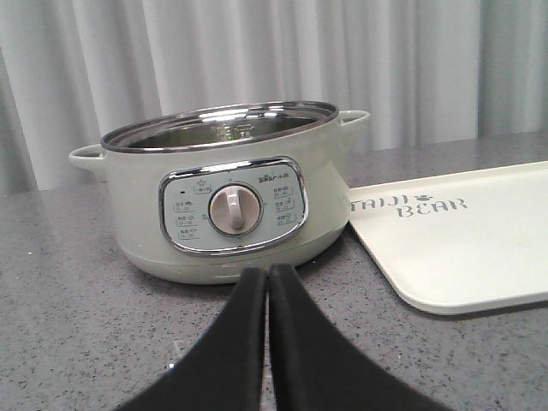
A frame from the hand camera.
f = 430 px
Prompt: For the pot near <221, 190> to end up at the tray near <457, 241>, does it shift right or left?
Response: Right

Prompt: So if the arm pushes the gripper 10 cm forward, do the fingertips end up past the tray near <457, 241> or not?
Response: No

